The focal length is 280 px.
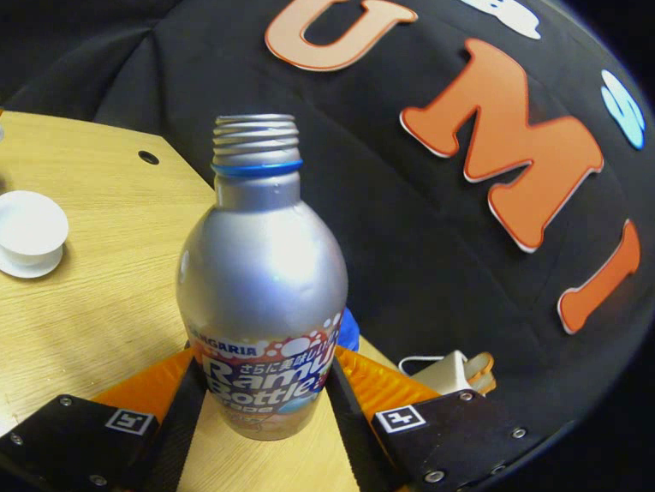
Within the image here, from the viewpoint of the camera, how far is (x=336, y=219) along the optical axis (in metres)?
0.540

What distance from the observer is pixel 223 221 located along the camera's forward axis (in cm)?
7.7

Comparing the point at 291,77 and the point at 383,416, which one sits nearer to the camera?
the point at 383,416

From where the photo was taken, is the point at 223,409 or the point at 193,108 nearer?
the point at 223,409

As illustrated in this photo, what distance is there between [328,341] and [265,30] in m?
0.695

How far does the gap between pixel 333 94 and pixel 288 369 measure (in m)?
0.536

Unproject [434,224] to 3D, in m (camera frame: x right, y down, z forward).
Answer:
(0.201, -0.042, 0.482)

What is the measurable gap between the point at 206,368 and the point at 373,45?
0.609m

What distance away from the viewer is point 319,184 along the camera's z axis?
530 millimetres

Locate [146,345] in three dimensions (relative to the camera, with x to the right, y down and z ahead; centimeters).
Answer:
(-18.5, 12.9, 23.1)

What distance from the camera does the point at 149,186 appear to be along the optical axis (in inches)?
17.05

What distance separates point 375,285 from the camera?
0.561m

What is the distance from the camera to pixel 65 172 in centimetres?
27.6

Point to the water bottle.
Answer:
[263, 273]

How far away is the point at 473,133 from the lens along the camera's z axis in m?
0.405

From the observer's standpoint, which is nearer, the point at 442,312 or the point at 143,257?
the point at 143,257

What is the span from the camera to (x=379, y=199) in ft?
1.630

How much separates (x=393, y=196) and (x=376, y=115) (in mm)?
174
